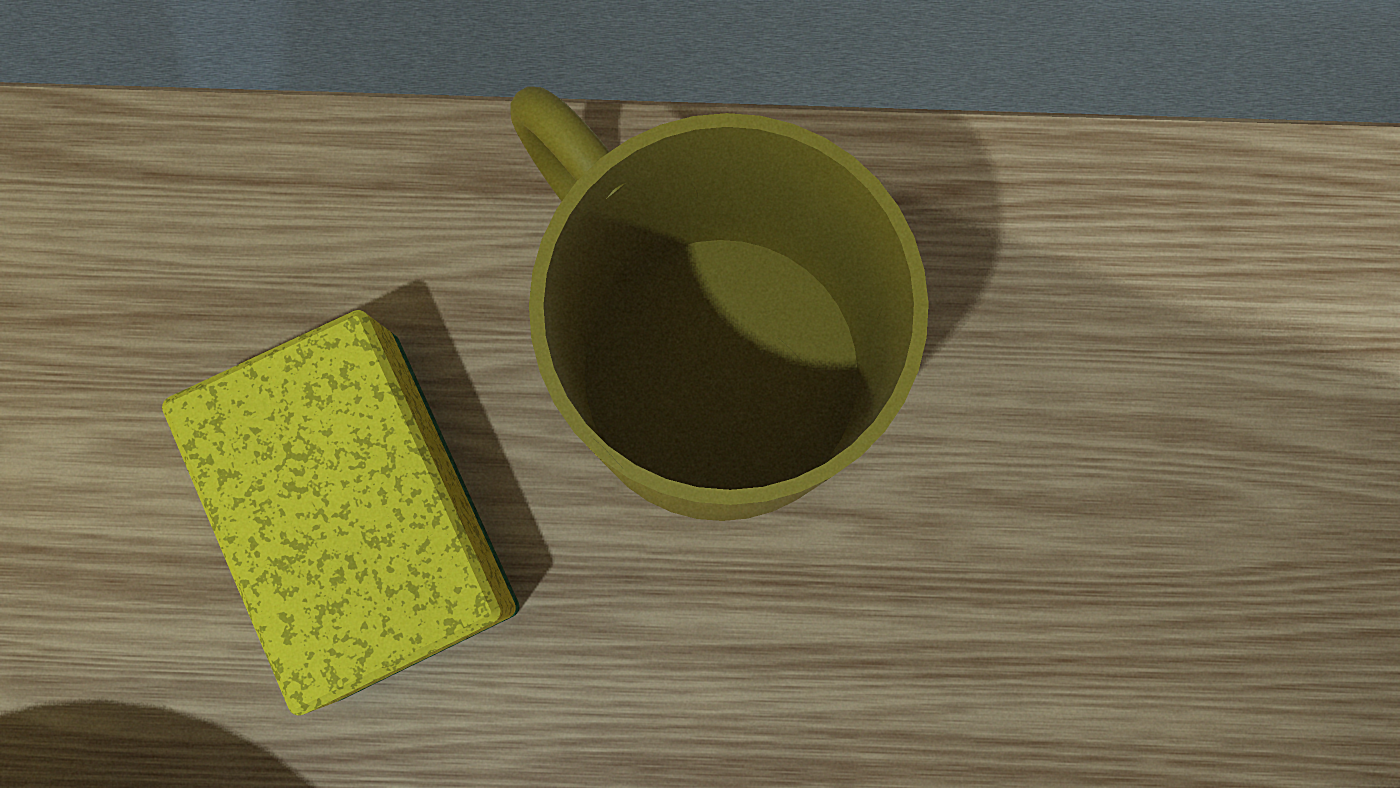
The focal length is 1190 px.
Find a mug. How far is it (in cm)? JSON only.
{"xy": [720, 304], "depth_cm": 33.4}
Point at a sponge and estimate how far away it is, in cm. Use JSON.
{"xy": [339, 510], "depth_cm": 29.6}
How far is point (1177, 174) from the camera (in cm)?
34.4
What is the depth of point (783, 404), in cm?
33.0
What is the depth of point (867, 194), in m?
0.250
